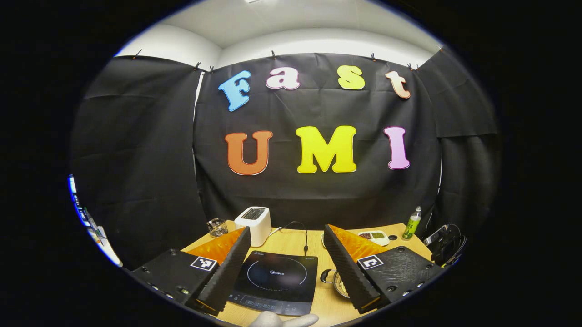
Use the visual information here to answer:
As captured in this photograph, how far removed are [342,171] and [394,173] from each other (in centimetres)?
33.2

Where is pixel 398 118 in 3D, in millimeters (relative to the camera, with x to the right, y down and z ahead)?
(675, -335, 671)

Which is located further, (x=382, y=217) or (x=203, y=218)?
(x=203, y=218)

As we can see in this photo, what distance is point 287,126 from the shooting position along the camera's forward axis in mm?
775

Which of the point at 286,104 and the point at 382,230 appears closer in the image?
the point at 382,230

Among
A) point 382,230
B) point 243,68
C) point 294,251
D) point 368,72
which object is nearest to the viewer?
point 294,251

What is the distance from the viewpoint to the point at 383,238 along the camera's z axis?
49.8 cm

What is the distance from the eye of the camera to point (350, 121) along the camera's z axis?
2.379 ft

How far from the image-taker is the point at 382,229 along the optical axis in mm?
589

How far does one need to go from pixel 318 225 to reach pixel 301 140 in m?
0.558

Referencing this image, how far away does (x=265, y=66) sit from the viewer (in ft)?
2.503

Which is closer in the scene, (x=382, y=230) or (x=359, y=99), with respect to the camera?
(x=382, y=230)

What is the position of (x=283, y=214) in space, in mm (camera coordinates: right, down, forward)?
(-34, 312, 792)

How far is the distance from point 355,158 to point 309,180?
0.950 ft

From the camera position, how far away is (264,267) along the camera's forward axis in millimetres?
368

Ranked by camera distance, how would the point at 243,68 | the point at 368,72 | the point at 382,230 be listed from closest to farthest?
1. the point at 382,230
2. the point at 368,72
3. the point at 243,68

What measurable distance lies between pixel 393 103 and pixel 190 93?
53.66 inches

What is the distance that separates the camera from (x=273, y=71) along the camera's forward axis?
2.489 ft

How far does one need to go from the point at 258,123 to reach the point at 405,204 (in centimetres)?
108.2

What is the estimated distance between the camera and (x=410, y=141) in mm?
661

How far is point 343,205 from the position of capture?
747mm

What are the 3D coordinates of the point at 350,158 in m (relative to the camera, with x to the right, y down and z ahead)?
(0.327, -0.046, 0.739)

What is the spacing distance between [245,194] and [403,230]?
93.3cm
